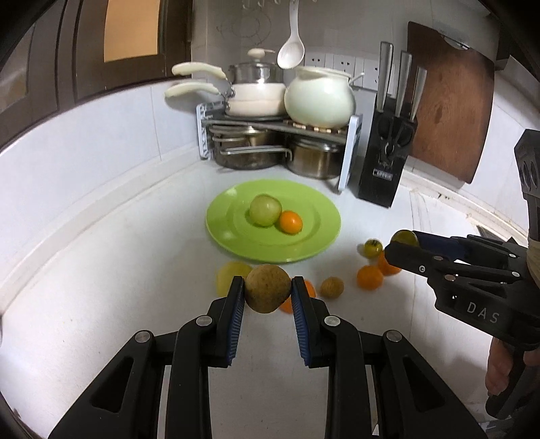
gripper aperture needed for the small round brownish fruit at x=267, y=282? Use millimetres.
I'd estimate 25 mm.
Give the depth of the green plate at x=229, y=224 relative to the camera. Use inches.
The depth is 12.8 in.
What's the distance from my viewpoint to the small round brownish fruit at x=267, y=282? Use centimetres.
Its depth is about 10.8 cm.
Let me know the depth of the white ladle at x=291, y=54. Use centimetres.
36.5 cm from the camera.
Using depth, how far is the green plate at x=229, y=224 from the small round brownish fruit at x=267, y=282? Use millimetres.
My estimate is 228 mm.
